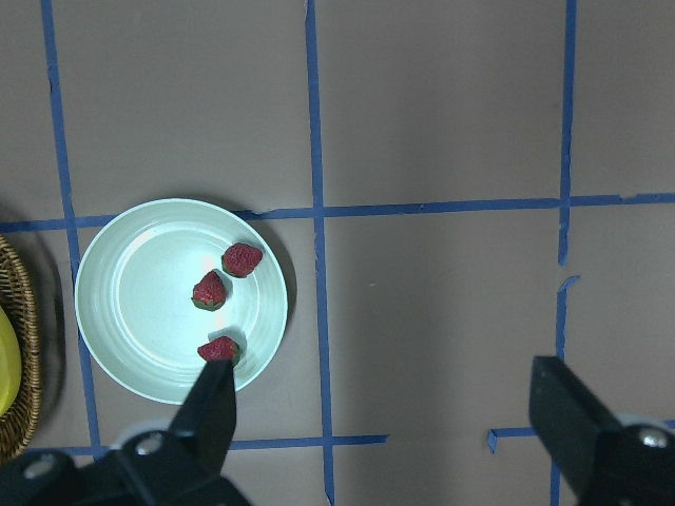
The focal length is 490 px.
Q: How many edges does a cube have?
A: A cube has twelve edges.
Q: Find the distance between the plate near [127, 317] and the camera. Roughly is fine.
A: 19in
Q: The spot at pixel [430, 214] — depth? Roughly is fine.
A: 19in
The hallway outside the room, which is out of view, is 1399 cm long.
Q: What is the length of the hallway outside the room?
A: The hallway is 1399 cm long.
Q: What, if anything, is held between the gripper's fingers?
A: Nothing, it is empty
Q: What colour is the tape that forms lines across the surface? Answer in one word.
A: Blue
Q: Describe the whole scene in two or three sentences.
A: A pale round plate with three red strawberries sits on a grey-brown surface marked with a grid of blue tape. At the left edge, part of a brown woven basket holding something yellow is visible. Two dark gripper fingers reach in from the bottom corners.
